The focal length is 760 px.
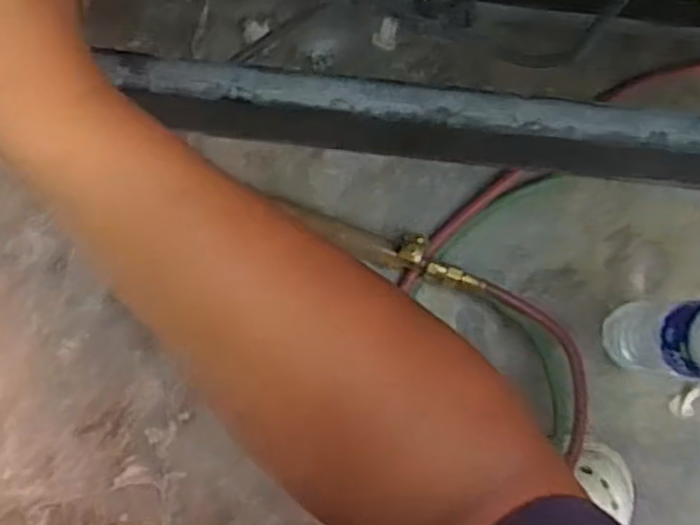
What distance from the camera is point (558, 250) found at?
870mm

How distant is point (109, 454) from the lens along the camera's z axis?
82.5 centimetres

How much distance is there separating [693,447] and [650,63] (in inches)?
17.21

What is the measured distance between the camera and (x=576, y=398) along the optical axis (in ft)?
2.65

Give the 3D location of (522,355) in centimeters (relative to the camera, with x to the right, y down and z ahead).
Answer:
(18.0, 9.7, 82.8)

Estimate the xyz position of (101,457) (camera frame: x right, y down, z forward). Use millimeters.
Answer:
(-273, 212, 823)

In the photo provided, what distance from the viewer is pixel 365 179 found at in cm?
86.2

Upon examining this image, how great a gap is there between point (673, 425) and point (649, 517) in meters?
0.11

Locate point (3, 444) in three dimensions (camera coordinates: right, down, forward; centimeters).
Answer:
(-37.8, 19.7, 80.9)

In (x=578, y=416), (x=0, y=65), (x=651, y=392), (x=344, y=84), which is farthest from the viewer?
(x=651, y=392)

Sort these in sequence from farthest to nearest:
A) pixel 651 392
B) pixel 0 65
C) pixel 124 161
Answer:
pixel 651 392 → pixel 124 161 → pixel 0 65

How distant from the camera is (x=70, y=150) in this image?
25.3 centimetres

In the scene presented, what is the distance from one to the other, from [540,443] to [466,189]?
0.55 meters

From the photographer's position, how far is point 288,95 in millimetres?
444

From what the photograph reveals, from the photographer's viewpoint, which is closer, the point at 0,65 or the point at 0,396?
the point at 0,65

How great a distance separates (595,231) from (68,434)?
0.62 metres

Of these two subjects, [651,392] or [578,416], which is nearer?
[578,416]

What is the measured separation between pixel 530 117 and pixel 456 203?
0.40m

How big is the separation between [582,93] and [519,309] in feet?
0.82

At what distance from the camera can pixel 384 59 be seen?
863 millimetres

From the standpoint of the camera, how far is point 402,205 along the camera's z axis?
863mm

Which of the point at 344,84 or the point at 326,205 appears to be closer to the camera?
the point at 344,84

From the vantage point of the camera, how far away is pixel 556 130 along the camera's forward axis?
459mm
